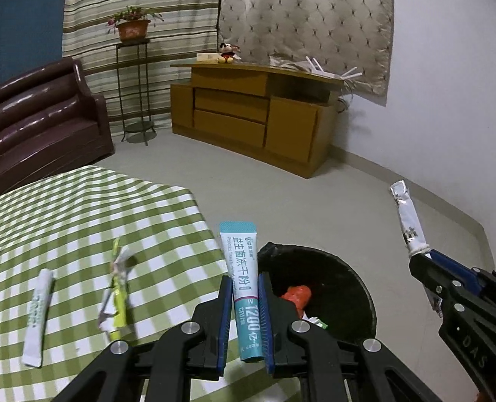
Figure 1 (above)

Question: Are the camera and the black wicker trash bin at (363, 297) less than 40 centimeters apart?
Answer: Yep.

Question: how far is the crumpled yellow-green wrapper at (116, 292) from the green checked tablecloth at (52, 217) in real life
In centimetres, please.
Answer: 20.2 centimeters.

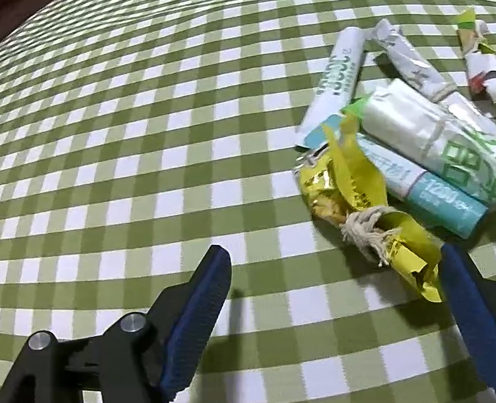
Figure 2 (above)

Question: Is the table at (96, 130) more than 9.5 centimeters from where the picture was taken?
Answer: Yep.

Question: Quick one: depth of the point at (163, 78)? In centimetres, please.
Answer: 22.4 centimeters.

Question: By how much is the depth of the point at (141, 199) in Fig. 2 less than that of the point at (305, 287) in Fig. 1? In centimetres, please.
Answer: 18.5 centimeters.

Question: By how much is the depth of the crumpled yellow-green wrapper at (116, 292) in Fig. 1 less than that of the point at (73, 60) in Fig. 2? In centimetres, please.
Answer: 13.0 centimeters.

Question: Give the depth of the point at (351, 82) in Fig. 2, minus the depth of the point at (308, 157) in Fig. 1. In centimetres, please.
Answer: -118.9 centimeters.

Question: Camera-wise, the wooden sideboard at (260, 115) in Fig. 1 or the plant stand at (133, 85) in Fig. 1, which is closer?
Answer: The wooden sideboard.

